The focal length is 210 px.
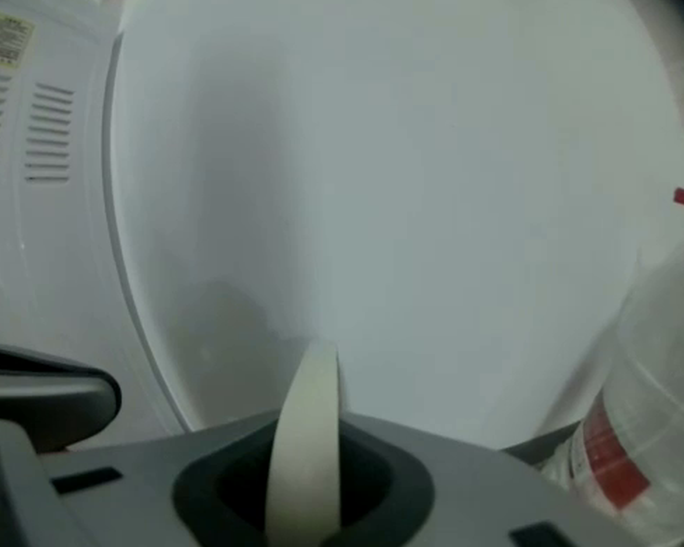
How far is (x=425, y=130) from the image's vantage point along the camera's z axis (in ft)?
0.533

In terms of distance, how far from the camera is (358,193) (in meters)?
0.172

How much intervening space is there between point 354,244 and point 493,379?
230mm

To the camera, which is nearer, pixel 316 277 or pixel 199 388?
pixel 316 277

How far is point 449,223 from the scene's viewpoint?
0.581 feet

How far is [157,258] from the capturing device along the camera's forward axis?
175 mm

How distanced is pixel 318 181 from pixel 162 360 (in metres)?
0.284

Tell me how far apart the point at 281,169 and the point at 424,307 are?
17.3cm

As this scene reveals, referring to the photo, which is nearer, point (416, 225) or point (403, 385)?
point (416, 225)

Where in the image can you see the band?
[309,438]

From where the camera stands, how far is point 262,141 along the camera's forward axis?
0.529 ft

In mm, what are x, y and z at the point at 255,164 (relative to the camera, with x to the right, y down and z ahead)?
(-71, -96, 164)

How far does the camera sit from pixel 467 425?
22.9cm

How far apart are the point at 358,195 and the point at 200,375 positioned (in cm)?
26.8

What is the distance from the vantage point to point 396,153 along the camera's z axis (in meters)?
0.166

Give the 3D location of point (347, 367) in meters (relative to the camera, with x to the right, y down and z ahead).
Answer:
(0.008, 0.096, 0.204)

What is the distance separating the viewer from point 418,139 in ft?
0.538
